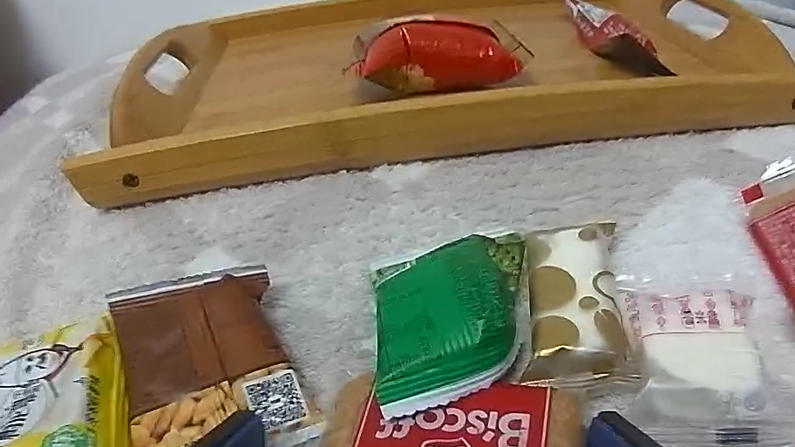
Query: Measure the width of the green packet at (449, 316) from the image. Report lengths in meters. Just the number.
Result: 0.042
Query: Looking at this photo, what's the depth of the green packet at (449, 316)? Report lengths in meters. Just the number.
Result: 0.168
